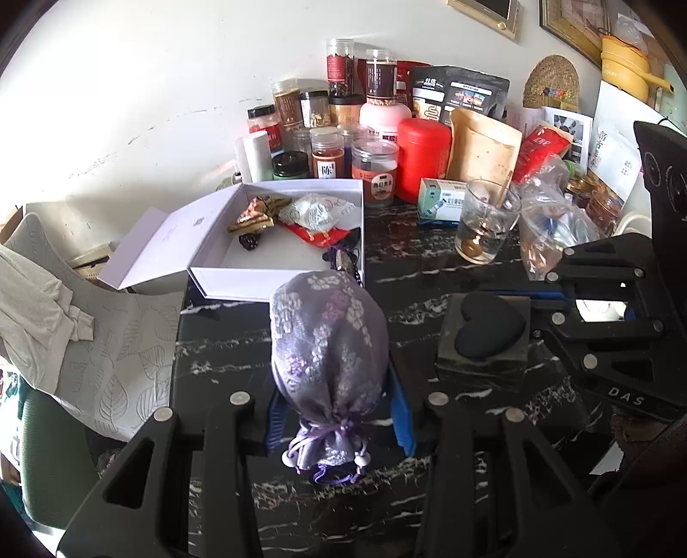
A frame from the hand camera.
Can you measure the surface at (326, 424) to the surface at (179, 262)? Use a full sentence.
Taking depth into account, the surface at (326, 424) and the surface at (179, 262) are 333 mm apart.
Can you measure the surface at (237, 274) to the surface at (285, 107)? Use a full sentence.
Taking depth into account, the surface at (237, 274) and the surface at (285, 107) are 393 mm apart.
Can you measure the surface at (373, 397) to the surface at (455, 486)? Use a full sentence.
Taking depth into account, the surface at (373, 397) and the surface at (455, 486) are 48 mm apart.
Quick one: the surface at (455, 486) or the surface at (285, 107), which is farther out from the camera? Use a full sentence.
Comparing how far the surface at (285, 107) and the surface at (455, 486) are from the camera, the farther is the surface at (285, 107).
